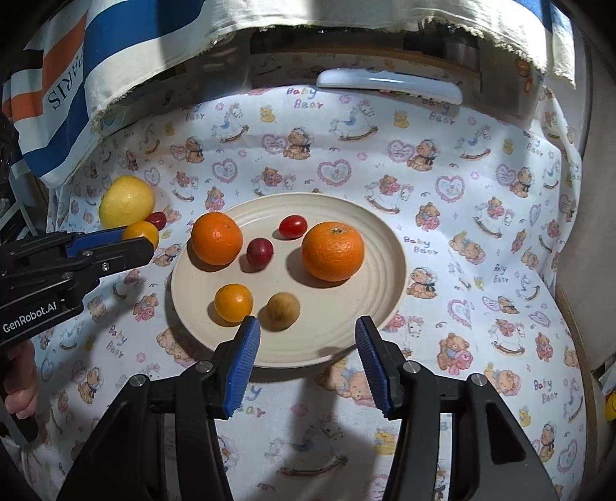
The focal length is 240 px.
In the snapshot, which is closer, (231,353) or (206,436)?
(206,436)

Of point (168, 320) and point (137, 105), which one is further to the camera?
point (137, 105)

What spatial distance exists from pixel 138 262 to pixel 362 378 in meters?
0.161

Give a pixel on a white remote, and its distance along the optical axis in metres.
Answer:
[389,86], 0.159 metres

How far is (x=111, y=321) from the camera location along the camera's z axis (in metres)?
0.167

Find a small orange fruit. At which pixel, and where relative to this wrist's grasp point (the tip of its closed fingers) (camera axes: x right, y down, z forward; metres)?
[233,303], offset (-0.051, -0.007, 0.023)

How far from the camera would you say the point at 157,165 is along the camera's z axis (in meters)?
0.265

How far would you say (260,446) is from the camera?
105 millimetres

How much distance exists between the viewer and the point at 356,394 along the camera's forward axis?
12.9 centimetres

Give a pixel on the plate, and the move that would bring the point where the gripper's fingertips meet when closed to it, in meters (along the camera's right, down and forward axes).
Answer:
[379, 247], offset (0.065, -0.048, 0.081)

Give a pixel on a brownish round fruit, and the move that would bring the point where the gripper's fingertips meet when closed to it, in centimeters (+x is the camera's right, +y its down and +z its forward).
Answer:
(283, 310), offset (-1.7, -0.3, 2.3)

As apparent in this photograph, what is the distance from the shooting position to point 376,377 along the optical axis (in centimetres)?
7.4

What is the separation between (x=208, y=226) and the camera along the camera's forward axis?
18.6cm

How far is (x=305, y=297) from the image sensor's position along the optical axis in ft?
0.597

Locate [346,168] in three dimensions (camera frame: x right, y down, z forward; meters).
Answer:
(0.040, -0.096, 0.235)

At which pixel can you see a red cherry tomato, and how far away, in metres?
[293,226], 0.224 metres

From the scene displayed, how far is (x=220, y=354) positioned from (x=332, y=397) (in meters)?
0.081

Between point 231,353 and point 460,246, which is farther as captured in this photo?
point 460,246

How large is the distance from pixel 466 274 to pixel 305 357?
0.669ft

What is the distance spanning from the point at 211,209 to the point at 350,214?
0.177 metres

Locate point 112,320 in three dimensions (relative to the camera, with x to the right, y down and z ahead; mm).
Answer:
(-193, 59, 168)

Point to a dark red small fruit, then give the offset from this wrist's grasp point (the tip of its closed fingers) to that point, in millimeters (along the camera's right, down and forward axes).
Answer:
(260, 253), offset (-40, -42, 61)

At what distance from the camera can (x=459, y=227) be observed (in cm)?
23.0
